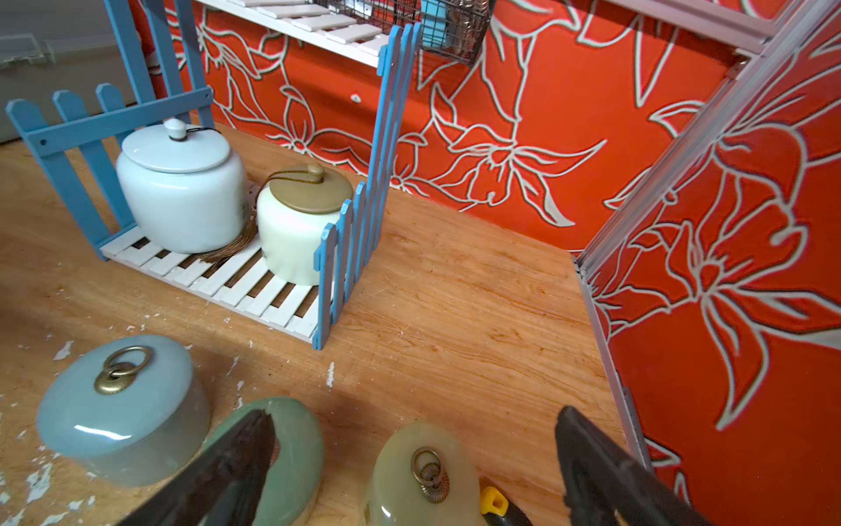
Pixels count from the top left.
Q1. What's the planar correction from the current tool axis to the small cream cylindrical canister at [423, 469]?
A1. Right: 0.7 cm; down: 14.0 cm

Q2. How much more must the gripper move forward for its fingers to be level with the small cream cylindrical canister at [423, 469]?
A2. Around 6.6 cm

